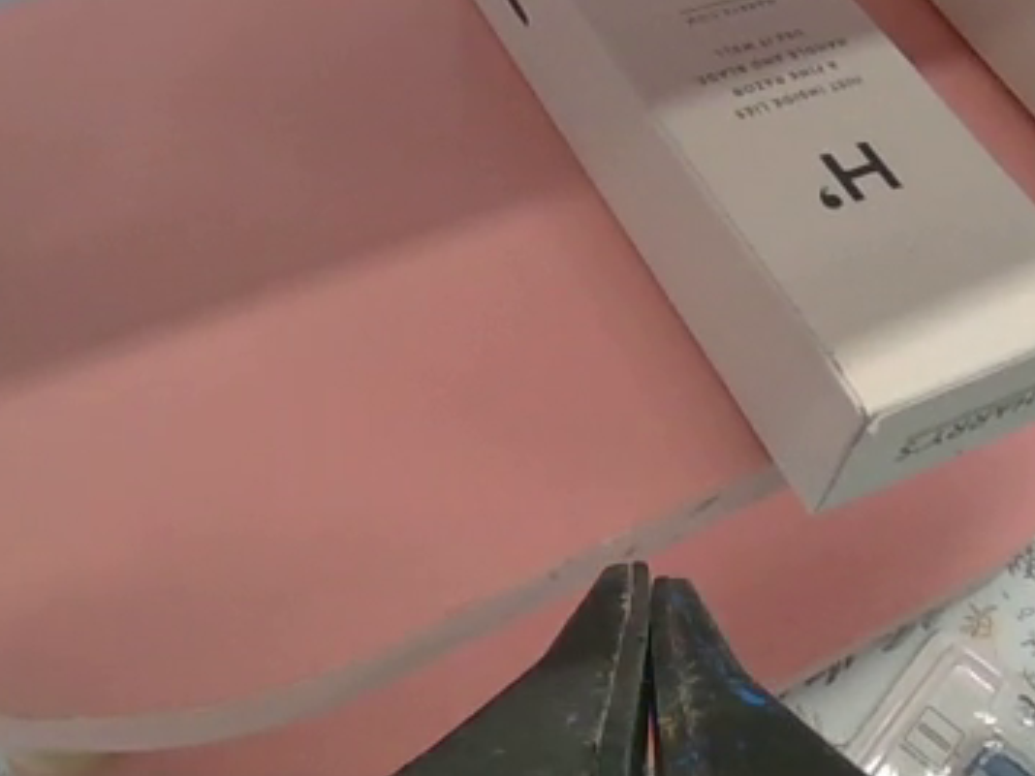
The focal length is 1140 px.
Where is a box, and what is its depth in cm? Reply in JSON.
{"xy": [873, 289], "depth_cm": 19.0}
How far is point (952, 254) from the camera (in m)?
0.196
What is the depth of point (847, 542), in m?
0.394
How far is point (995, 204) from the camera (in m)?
0.204
